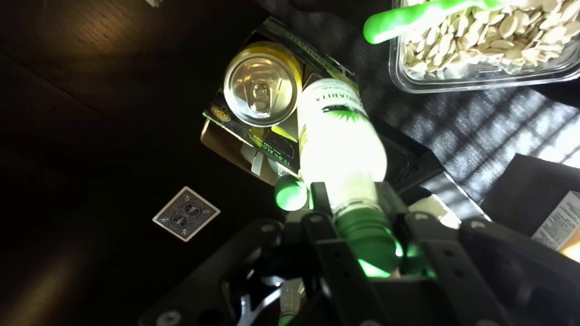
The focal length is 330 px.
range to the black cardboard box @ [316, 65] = 27.7cm
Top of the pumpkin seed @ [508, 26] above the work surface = 5.4cm
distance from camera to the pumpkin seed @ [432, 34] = 31.5cm
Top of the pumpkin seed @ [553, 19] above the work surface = 5.9cm
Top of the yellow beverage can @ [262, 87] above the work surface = 16.3cm
